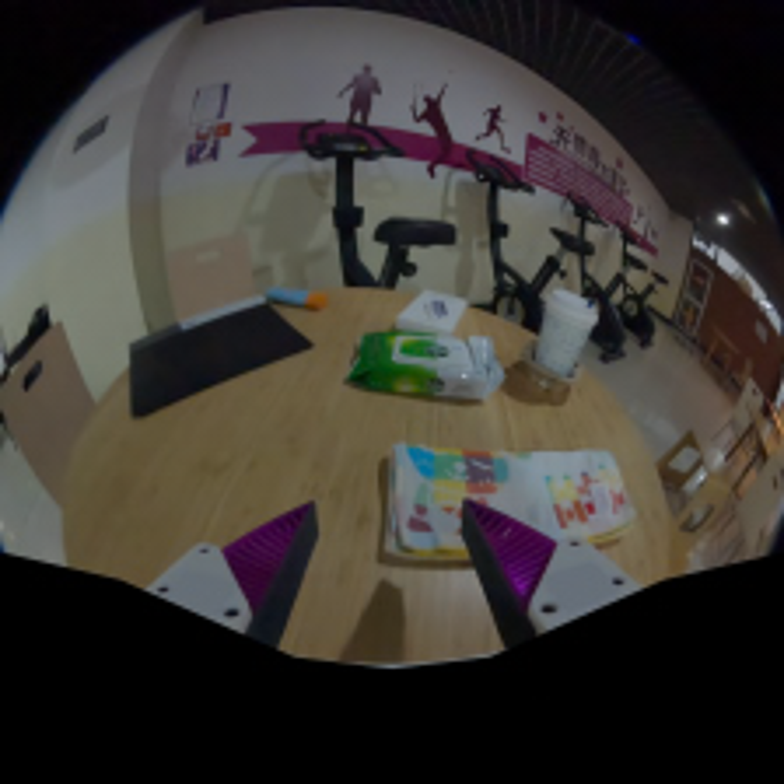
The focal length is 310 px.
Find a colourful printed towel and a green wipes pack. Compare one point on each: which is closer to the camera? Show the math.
Colourful printed towel: at (502, 498), depth ≈ 28.1 cm
Green wipes pack: at (421, 365), depth ≈ 41.1 cm
Comparison: 28.1 < 41.1
Closer: colourful printed towel
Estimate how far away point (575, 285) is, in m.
3.01
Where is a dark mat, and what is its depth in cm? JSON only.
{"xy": [211, 355], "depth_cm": 44.0}
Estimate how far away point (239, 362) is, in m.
0.44
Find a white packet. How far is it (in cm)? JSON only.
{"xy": [435, 313], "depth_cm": 59.0}
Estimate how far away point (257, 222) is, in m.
1.54
